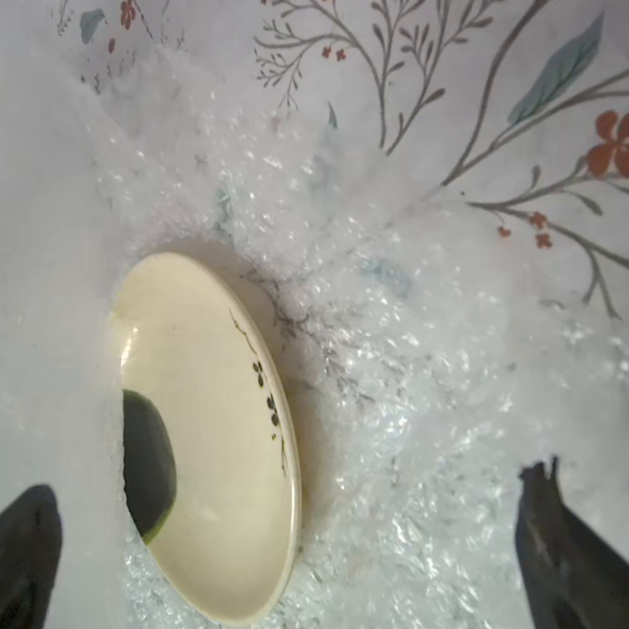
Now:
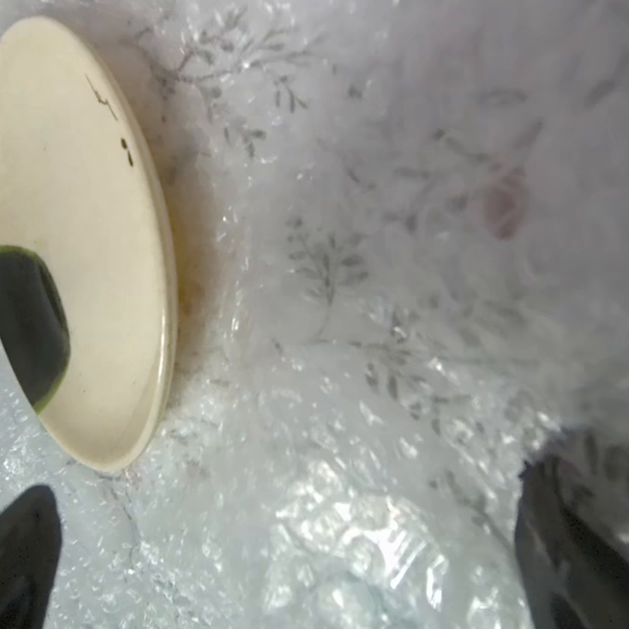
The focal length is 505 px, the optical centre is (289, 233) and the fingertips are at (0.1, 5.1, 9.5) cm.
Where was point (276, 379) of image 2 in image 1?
[377, 598]
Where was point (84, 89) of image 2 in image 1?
[224, 315]
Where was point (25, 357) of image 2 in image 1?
[135, 490]
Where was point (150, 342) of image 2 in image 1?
[263, 528]
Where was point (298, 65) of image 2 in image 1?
[404, 365]
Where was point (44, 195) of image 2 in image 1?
[167, 364]
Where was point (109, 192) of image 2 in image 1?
[235, 395]
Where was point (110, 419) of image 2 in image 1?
[226, 578]
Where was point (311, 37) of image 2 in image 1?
[418, 351]
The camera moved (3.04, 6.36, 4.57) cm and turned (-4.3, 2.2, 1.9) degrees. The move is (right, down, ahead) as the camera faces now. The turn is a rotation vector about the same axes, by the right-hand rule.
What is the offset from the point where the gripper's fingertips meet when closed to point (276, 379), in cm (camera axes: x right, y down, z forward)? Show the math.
In image 1: (377, 598)
Lens distortion: small, but non-square pixels can throw off triangulation
Depth by eye ≈ 14.1 cm
Right of the camera ≈ -0.3 cm
Down from the camera ≈ 3.8 cm
From the fingertips = (right, down, depth) − fingertips = (-0.3, 3.8, 14.1) − (0.1, 5.1, 9.5) = (-0.4, -1.3, 4.6) cm
Between the fingers? no
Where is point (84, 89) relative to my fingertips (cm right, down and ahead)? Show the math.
In image 1: (224, 315)
Lens distortion: small, but non-square pixels can throw off triangulation
Depth by eye ≈ 17.1 cm
Right of the camera ≈ -7.0 cm
Down from the camera ≈ -4.6 cm
From the fingertips = (right, down, depth) − fingertips = (-7.0, -4.6, 17.1) − (0.1, 5.1, 9.5) = (-7.1, -9.7, 7.6) cm
Between the fingers? no
